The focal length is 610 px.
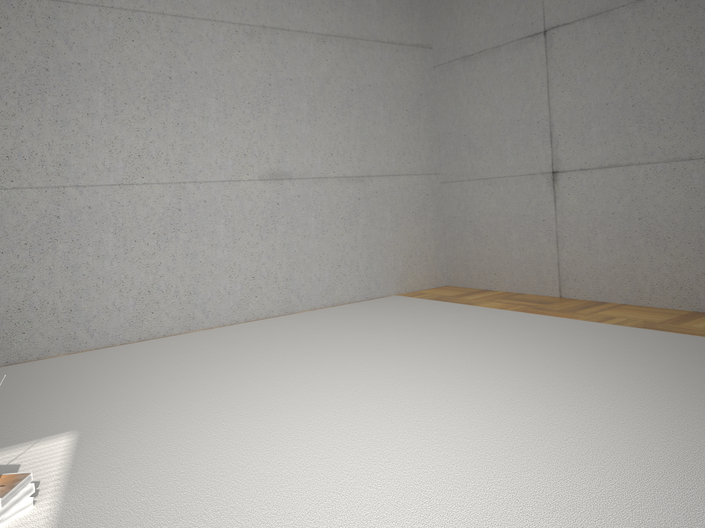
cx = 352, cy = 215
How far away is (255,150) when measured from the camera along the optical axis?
5.18 m

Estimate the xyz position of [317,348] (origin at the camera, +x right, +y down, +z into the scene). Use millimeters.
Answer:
(-232, 874, 3977)

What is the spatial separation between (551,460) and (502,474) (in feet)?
0.69

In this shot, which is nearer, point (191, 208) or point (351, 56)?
point (191, 208)

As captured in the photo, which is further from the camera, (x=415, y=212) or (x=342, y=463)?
(x=415, y=212)

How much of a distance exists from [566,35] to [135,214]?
148 inches

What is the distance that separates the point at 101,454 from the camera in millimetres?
2431

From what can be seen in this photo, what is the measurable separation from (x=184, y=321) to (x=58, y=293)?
949 mm

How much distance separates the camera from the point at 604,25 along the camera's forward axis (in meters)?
4.79

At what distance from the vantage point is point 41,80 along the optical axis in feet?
13.9

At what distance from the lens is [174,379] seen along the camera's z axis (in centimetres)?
345

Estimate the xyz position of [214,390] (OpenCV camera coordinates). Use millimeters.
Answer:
(-724, 921, 3192)

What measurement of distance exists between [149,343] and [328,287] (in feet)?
5.57

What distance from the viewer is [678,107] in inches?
172

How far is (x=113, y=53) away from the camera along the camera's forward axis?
14.8ft

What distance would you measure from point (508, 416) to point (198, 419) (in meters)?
1.37

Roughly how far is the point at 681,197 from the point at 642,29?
4.23 ft

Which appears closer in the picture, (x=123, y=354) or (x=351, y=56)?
(x=123, y=354)

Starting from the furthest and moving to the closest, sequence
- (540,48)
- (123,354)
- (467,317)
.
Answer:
(540,48), (467,317), (123,354)

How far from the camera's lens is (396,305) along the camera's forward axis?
5.42 metres

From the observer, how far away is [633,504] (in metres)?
1.78

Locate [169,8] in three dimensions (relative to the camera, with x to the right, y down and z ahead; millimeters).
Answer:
(-1439, -1624, 4772)

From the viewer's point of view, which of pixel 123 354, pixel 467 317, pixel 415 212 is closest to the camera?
pixel 123 354
